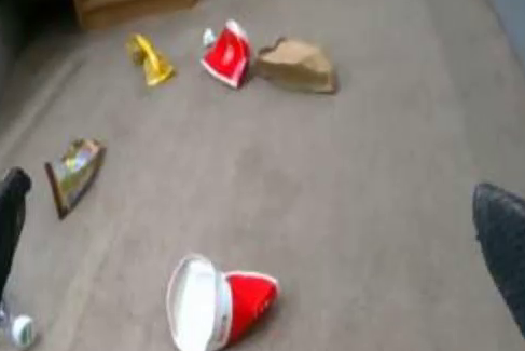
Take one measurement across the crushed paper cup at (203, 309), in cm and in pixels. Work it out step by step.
True size ≈ 11.4 cm
Edges: (166, 299), (253, 324)
Size in pixels = √((253 - 166)² + (324 - 299)²) = 91 px
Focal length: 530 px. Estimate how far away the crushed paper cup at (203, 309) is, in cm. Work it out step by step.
Depth = focal length · true size / size in pixels = 530 · 11.4 / 91 = 66.4 cm
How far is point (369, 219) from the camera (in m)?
0.761
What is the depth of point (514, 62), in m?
0.978
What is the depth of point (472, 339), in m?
0.576
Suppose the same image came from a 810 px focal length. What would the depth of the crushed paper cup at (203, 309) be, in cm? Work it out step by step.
Depth = focal length · true size / size in pixels = 810 · 11.4 / 91 = 101.5 cm
